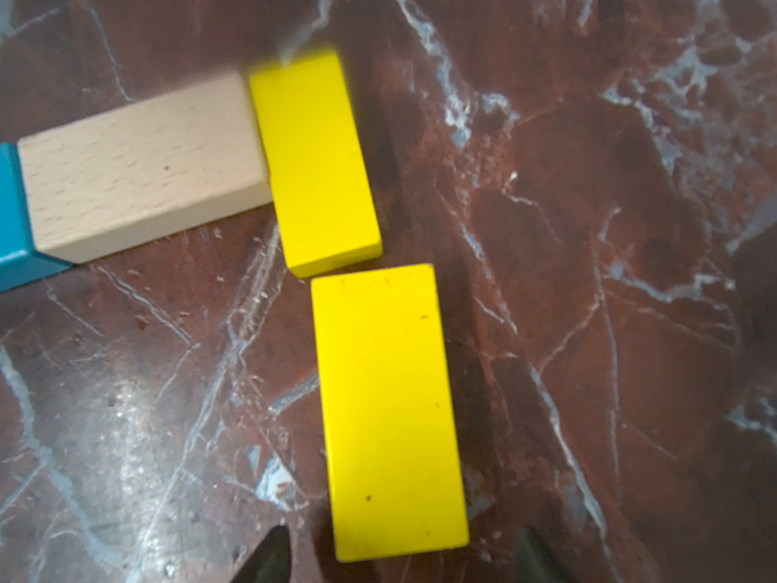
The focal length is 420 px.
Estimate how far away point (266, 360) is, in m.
0.112
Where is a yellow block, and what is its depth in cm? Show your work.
Position in the image: (385, 407)
Opposite edges: (323, 421), (452, 404)
Apparent size = sqrt((452 - 323)^2 + (421 - 404)^2) = 130 px
Real size: about 3.0 cm
Depth = focal length * real size / apparent size = 420 * 3.0 / 130 = 9.7 cm
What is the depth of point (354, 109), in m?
0.121
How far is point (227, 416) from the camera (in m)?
0.111
